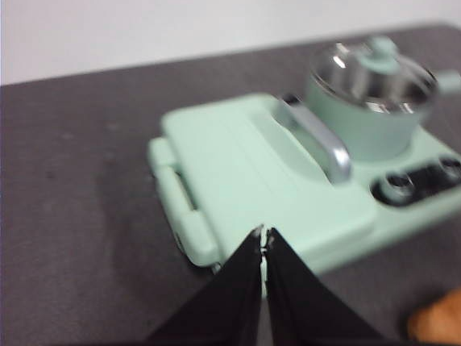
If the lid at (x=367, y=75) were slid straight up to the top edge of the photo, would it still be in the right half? yes
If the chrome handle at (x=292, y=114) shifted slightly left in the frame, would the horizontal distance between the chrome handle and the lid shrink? no
